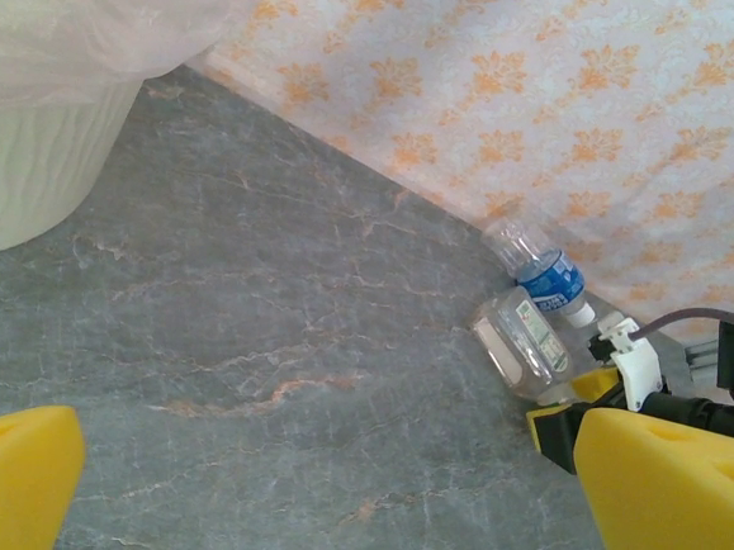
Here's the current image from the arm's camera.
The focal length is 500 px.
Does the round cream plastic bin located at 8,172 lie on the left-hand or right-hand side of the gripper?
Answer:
Left.
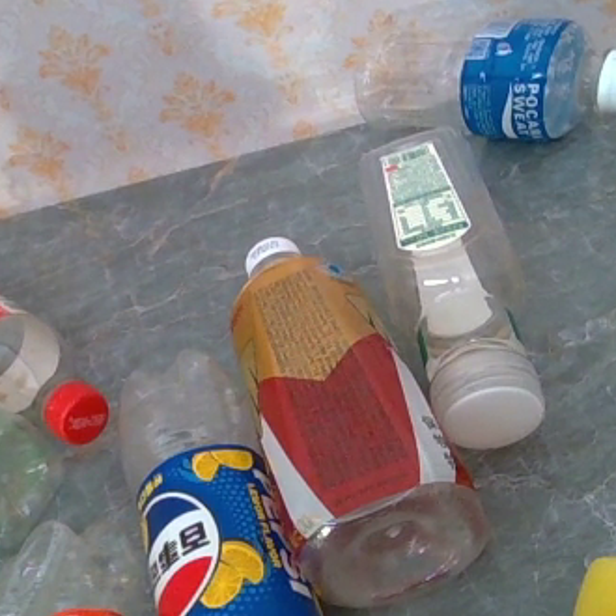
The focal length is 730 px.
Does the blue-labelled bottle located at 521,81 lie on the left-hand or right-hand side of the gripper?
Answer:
Right.
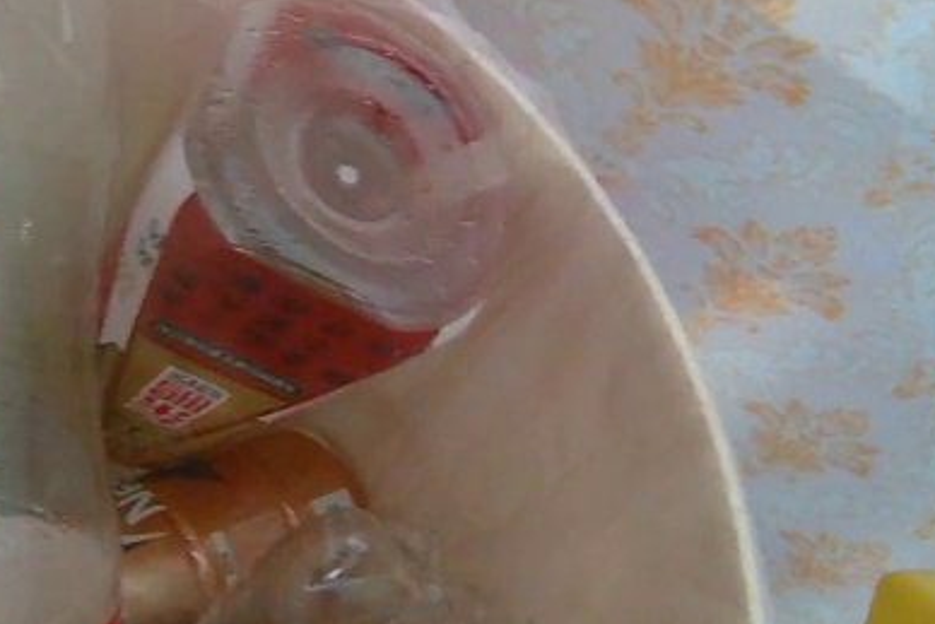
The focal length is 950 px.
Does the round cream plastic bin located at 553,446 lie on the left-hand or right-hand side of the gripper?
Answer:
Right.
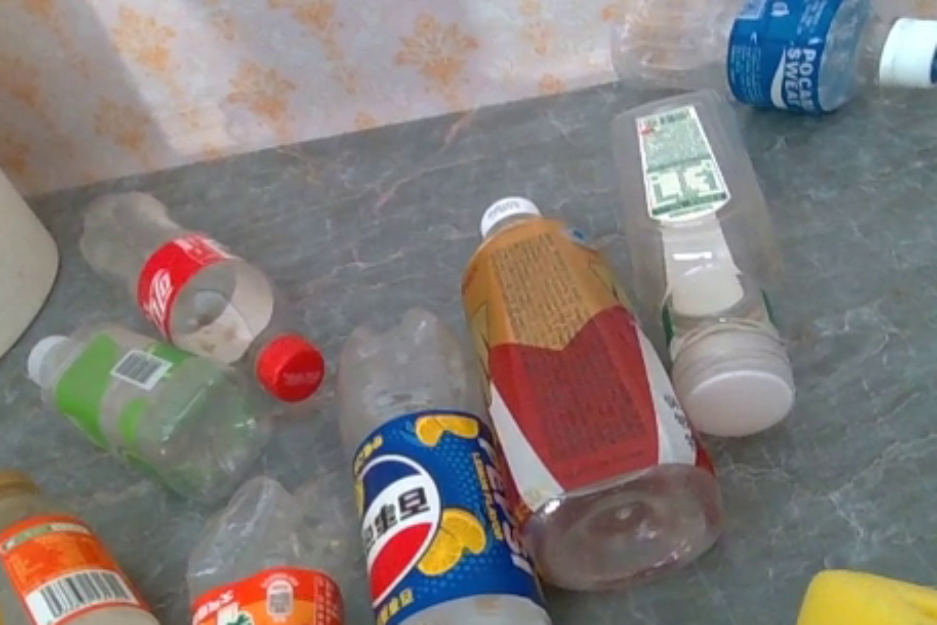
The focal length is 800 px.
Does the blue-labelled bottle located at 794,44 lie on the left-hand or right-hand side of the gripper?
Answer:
Right.
